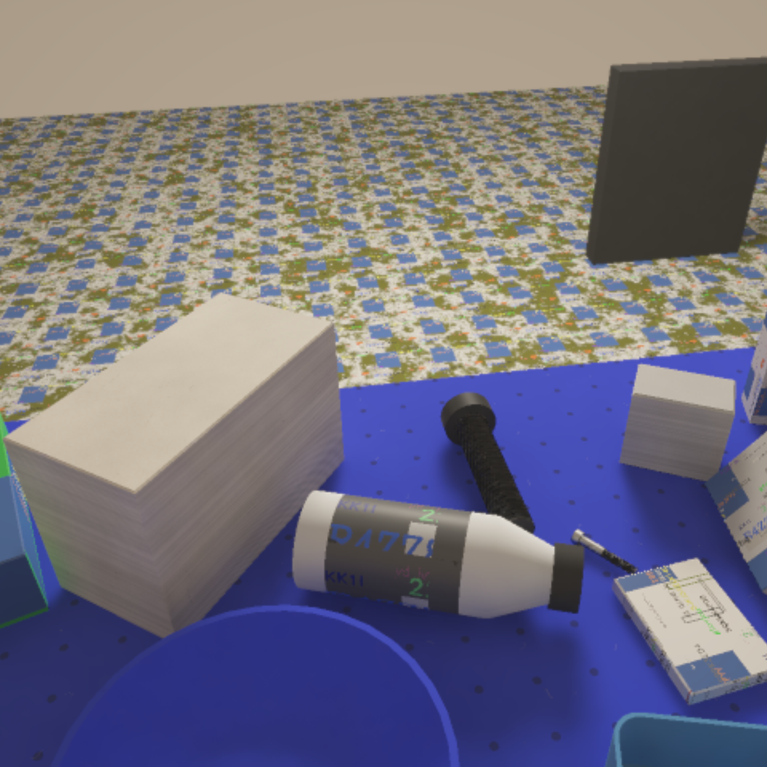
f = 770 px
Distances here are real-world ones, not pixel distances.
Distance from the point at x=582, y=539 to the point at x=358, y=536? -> approximately 12.1 cm
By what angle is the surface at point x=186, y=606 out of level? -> approximately 90 degrees
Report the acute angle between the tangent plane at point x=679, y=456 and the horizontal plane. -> approximately 90 degrees
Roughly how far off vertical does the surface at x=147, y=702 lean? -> approximately 38 degrees
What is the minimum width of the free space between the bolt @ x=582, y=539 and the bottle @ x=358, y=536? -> approximately 2.7 cm
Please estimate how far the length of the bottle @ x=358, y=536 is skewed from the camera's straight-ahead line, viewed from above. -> approximately 76 degrees
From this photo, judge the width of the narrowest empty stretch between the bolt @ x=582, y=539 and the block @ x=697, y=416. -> approximately 6.7 cm
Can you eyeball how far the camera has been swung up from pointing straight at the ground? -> approximately 55 degrees
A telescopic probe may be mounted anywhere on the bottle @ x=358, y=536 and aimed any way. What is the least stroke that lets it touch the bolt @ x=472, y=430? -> approximately 0.5 cm
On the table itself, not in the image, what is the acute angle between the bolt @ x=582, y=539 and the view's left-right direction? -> approximately 45 degrees
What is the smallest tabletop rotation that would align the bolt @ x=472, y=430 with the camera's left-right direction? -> approximately 80 degrees
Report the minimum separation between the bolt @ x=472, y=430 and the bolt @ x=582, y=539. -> approximately 2.2 cm
